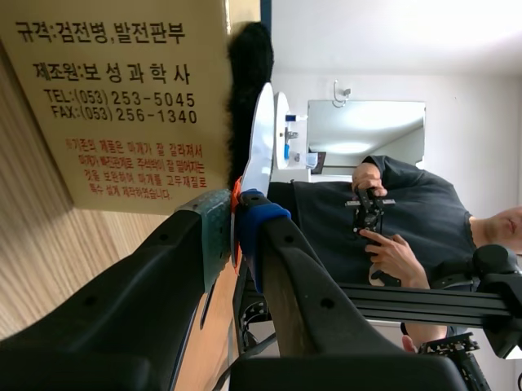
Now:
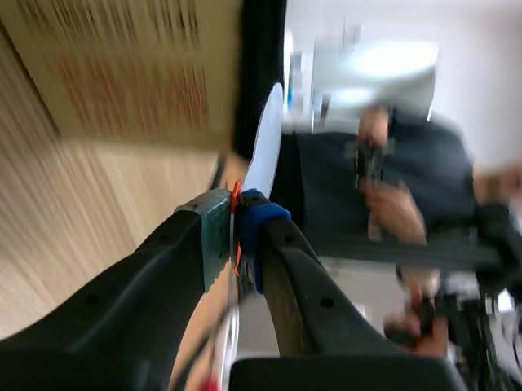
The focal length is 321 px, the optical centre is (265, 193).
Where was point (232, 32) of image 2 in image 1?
[224, 116]
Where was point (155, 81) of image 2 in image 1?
[159, 156]
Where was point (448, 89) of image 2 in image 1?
[437, 141]
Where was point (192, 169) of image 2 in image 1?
hidden
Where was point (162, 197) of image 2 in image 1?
hidden
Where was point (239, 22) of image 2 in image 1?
[230, 109]
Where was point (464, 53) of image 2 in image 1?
[449, 108]
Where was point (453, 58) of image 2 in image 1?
[439, 113]
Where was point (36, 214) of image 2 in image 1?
[46, 276]
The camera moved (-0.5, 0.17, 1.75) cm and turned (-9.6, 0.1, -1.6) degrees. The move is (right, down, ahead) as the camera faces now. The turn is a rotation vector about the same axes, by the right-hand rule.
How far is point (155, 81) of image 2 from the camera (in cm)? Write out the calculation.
In image 1: (159, 156)
Lens distortion: small
With the camera's turn undone = (159, 156) rotated by (9.6, -0.1, 1.6) degrees = (157, 97)
Disparity in y = 97 - 81 = 16 px
Pixels from centre = 97 - 193 = -96 px
Depth = (focal length * move down - pixels from centre * move ahead) / disparity = (321 * 0.17 - (-96) * 1.75) / 16 = (54.57 - (-168)) / 16 = 222.57 / 16 = 13.9 cm
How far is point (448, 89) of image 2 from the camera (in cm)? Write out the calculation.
In image 1: (437, 141)
Lens distortion: small
With the camera's turn undone = (437, 141) rotated by (9.6, -0.1, 1.6) degrees = (446, 89)
Disparity in x = 446 - 448 = -2 px, too small to triangulate
Estimated depth: about 232.1 cm
